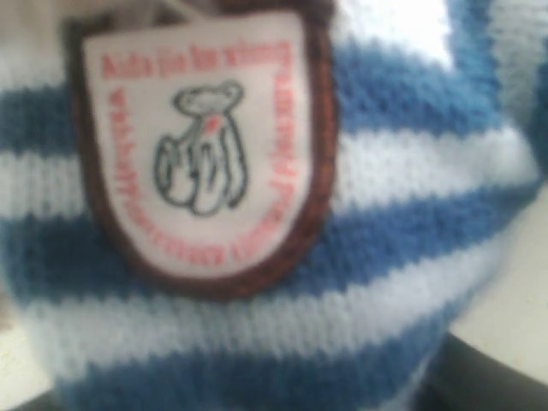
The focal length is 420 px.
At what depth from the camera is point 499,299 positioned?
222mm
